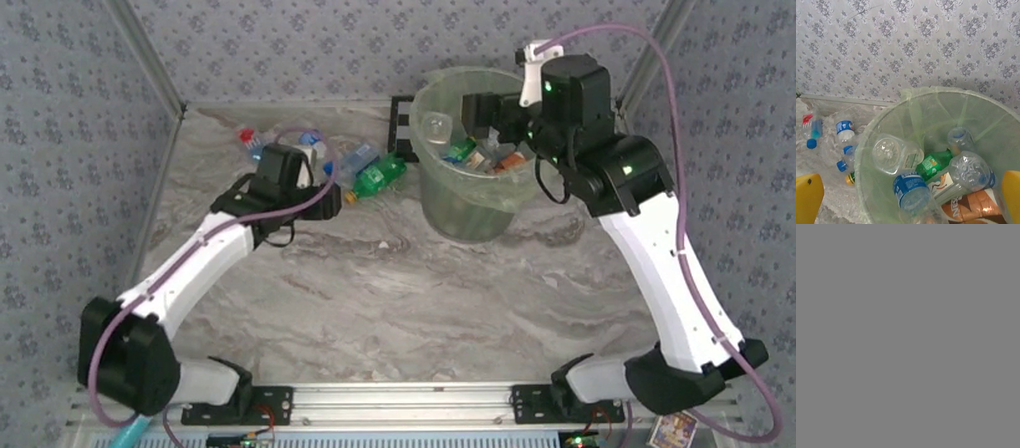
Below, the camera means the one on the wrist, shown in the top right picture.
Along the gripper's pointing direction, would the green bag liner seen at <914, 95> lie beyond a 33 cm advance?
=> no
